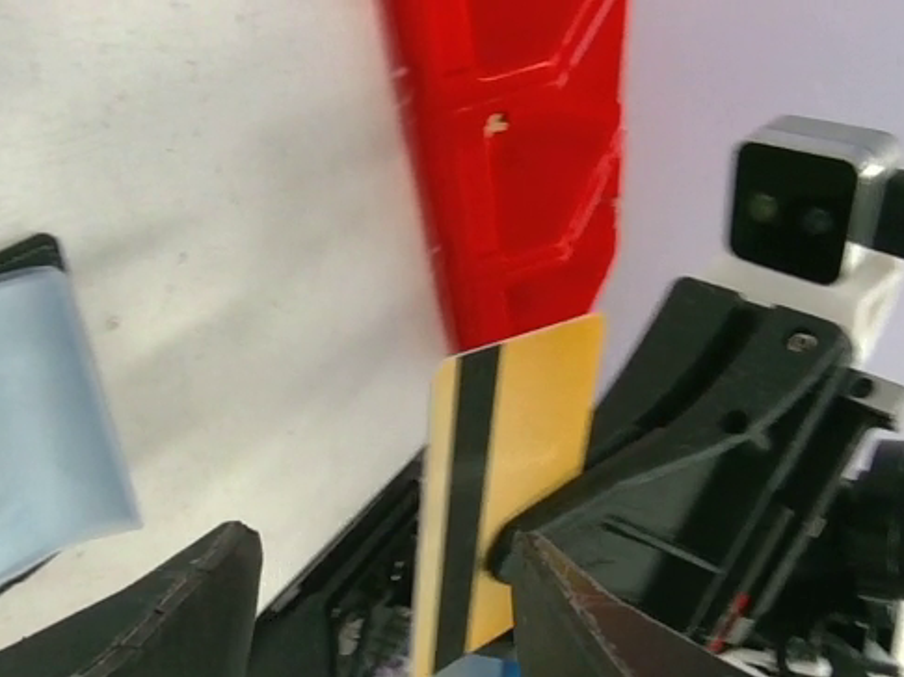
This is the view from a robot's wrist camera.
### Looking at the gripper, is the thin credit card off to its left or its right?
Right

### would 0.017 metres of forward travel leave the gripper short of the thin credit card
Yes

